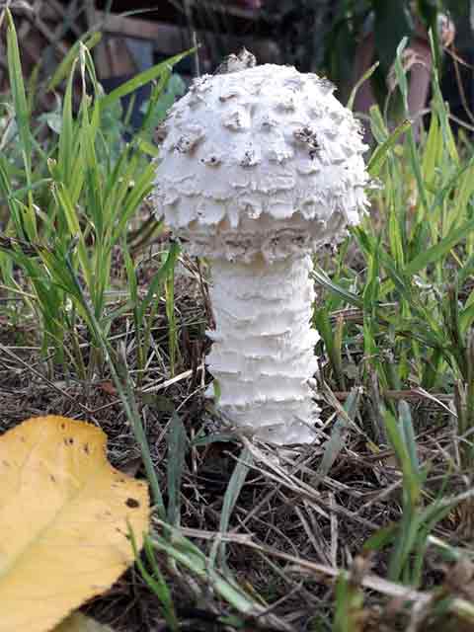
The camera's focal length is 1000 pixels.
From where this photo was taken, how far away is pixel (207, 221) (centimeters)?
It's 32.7 cm away.

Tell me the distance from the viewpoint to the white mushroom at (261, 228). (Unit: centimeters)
The camera is 32.7 cm from the white mushroom at (261, 228).

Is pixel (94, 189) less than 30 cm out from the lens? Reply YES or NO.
NO.

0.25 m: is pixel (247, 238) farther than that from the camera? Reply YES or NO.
YES.

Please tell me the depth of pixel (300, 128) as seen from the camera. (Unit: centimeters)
32.0 cm from the camera.

